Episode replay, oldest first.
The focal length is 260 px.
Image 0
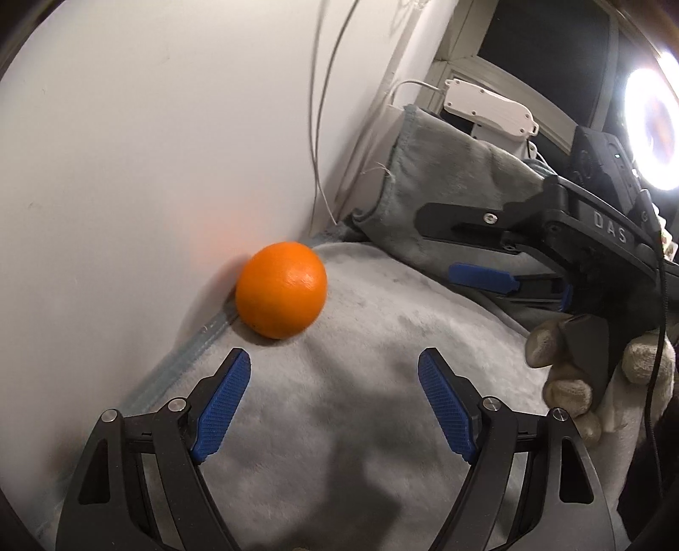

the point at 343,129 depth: 10 inches
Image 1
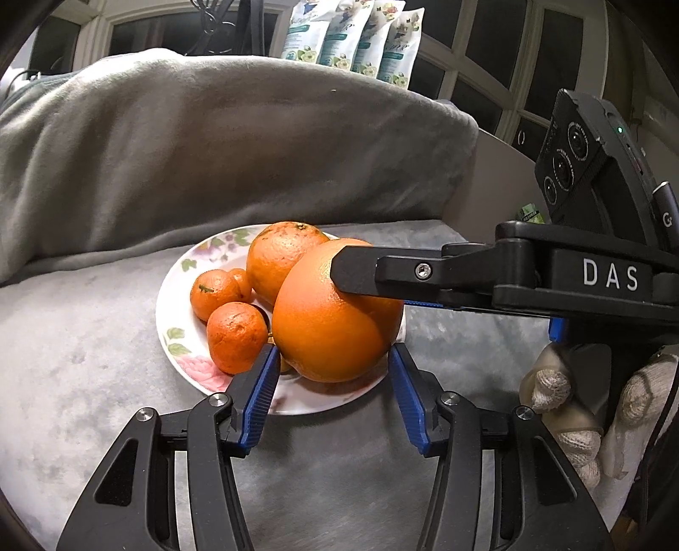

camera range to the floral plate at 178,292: 7 inches
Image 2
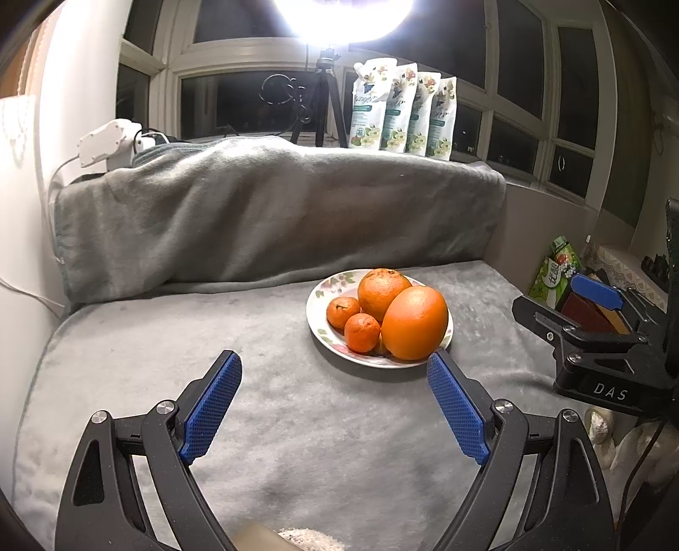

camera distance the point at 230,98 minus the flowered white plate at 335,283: 18 inches
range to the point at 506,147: 49 inches
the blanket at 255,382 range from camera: 10 inches
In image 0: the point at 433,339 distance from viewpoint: 9 inches
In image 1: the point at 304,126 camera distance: 9 inches
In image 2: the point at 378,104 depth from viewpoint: 18 inches
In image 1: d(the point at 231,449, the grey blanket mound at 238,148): 10 inches
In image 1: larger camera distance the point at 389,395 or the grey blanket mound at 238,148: The grey blanket mound at 238,148
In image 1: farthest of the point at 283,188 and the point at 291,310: The point at 283,188
